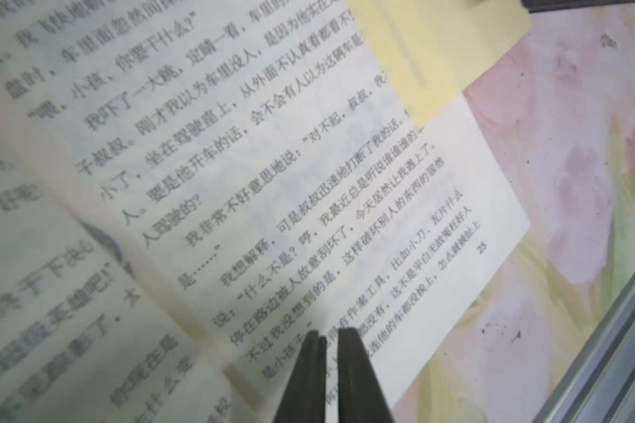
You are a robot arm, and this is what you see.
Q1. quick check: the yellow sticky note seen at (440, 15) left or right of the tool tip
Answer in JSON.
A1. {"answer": "right"}

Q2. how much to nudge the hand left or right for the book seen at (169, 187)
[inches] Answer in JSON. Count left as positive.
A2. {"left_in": 1.8}

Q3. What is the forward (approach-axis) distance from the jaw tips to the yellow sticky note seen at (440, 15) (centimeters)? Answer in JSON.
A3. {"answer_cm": 7.4}

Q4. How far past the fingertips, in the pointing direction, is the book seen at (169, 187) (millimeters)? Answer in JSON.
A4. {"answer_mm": 16}

